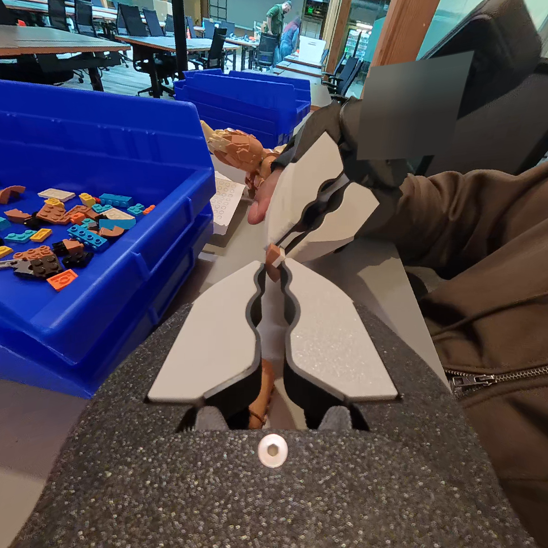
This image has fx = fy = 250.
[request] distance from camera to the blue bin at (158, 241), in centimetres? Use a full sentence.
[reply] The scene depth at the blue bin at (158, 241) is 17.4 centimeters.
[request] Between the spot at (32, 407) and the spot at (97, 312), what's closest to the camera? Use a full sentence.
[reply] Measured from the camera, the closer of the spot at (32, 407) and the spot at (97, 312) is the spot at (97, 312).
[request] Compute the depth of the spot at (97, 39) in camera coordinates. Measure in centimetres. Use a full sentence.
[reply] The spot at (97, 39) has a depth from the camera of 226.0 centimeters.
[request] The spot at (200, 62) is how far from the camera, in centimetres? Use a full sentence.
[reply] The scene depth at the spot at (200, 62) is 363.7 centimeters.
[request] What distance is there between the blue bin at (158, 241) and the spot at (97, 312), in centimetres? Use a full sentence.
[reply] The 3D distance between the blue bin at (158, 241) and the spot at (97, 312) comes to 6.3 centimeters.
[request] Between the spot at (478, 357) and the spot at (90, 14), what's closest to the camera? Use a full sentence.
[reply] Of the spot at (90, 14) and the spot at (478, 357), the one nearer the lens is the spot at (478, 357).
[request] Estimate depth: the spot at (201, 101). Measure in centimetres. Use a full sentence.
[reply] The camera sees the spot at (201, 101) at a depth of 64.8 centimeters.
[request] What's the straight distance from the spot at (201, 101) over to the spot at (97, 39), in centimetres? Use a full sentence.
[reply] A string stretched from the spot at (201, 101) to the spot at (97, 39) would measure 265.1 centimeters.
